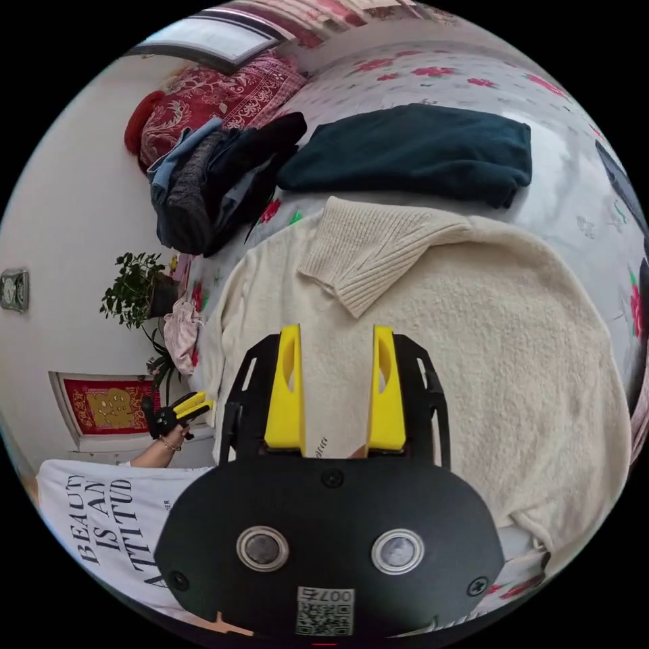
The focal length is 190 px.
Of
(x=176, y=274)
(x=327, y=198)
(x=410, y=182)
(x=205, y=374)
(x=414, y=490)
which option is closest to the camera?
(x=414, y=490)

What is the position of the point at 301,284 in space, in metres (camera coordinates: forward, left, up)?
(0.253, 0.031, 0.062)

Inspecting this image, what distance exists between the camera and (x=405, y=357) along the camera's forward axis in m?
0.089

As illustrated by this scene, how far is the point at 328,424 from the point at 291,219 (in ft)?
1.126

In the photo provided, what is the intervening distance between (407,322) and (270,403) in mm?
151

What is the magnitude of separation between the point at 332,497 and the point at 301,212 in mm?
370

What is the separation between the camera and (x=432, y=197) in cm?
17.1

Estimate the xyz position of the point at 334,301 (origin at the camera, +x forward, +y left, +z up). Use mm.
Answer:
(226, -12, 35)

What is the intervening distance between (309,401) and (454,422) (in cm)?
16.3

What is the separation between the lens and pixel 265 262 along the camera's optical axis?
0.308 metres

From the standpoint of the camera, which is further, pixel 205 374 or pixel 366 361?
pixel 205 374

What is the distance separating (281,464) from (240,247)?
49.8 centimetres

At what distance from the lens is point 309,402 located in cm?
22.7

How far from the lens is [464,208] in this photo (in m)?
0.151

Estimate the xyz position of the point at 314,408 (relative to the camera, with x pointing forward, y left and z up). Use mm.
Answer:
(221, 12, -95)

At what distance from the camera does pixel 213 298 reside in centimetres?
49.5

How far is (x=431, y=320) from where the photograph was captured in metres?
0.163

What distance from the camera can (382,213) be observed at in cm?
17.5

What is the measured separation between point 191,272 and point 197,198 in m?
0.544

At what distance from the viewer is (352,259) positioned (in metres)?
0.203

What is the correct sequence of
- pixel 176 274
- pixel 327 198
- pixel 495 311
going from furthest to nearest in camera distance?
pixel 176 274
pixel 327 198
pixel 495 311

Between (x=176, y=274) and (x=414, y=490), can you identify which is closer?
(x=414, y=490)

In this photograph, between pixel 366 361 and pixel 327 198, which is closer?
pixel 366 361
